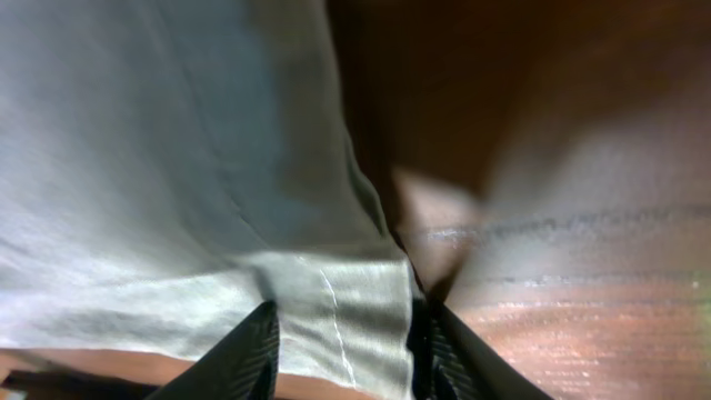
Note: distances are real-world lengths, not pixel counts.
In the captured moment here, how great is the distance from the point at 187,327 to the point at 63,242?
44 millimetres

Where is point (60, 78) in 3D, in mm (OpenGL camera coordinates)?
(-48, 20, -59)

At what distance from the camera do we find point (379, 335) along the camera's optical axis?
0.093 meters

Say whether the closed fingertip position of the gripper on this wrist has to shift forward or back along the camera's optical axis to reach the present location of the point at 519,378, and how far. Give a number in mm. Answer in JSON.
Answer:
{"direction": "back", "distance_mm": 36}

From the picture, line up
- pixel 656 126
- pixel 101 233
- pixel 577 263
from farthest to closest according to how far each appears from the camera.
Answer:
pixel 101 233
pixel 577 263
pixel 656 126

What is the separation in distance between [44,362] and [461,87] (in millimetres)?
469

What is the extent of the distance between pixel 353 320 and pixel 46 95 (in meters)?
0.079

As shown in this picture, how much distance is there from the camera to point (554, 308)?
8.0 centimetres

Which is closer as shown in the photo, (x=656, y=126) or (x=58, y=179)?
(x=656, y=126)

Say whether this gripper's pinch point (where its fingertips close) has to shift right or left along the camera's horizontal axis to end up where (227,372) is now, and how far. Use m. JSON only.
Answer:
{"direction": "left", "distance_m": 0.021}

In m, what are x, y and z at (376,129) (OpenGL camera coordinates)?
(0.004, 0.011, -0.056)

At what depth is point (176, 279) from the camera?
101mm

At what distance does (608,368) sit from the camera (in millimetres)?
96

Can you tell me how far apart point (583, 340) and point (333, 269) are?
65 mm

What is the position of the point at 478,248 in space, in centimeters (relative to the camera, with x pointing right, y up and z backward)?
(2.5, -1.0, -7.1)

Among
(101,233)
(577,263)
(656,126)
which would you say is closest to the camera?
(656,126)

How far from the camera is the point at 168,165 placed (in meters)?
0.069

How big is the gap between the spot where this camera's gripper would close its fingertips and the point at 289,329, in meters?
0.022

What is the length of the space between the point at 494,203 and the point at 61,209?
0.329 feet

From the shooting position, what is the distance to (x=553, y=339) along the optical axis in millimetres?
91

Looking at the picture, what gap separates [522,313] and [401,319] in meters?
0.029

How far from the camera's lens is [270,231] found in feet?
0.250

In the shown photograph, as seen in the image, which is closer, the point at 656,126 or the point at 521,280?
the point at 656,126

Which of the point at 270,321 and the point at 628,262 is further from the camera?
the point at 270,321

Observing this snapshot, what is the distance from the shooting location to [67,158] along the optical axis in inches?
2.90

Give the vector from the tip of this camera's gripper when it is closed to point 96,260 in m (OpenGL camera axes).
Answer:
(-0.075, 0.017, -0.010)

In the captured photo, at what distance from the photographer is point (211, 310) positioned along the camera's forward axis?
0.108 m
